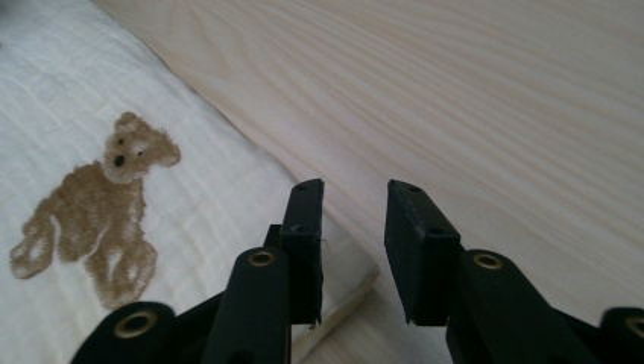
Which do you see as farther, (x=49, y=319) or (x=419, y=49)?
(x=419, y=49)

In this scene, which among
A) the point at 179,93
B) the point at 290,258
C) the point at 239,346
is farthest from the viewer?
the point at 179,93

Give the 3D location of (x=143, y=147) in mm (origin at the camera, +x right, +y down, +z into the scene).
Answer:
(-87, -17, 161)

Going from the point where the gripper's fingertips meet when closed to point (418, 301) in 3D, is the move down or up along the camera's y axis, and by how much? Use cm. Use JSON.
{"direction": "down", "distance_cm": 1.9}

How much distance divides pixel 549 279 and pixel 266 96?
0.152 meters

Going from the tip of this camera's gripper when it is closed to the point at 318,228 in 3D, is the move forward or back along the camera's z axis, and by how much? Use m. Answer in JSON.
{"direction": "back", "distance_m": 0.037}

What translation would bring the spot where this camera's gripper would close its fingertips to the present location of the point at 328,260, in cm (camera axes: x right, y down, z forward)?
(-0.6, 2.0, 1.0)

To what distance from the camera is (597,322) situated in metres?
0.118

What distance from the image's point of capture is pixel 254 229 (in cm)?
13.2

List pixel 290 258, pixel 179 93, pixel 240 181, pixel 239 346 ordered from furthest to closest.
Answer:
1. pixel 179 93
2. pixel 240 181
3. pixel 290 258
4. pixel 239 346

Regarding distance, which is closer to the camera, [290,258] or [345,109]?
[290,258]

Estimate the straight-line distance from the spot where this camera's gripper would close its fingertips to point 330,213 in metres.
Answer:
0.031

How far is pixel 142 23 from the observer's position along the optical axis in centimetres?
20.9

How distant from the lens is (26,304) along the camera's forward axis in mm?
129

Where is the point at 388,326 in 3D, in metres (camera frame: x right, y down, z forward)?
(0.025, 0.053, 0.120)

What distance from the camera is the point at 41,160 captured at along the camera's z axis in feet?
0.529

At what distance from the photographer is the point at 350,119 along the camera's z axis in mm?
166

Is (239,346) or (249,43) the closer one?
(239,346)

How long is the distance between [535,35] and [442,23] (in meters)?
0.053

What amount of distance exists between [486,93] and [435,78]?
2.7 centimetres

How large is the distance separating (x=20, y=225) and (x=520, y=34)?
0.904 ft

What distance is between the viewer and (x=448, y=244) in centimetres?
7.1

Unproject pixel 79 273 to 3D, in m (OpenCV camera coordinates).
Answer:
(-0.098, 0.037, 0.134)

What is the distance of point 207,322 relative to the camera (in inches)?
2.50

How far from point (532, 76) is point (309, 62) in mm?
121

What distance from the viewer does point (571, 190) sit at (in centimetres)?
14.3

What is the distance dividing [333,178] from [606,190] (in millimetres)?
119
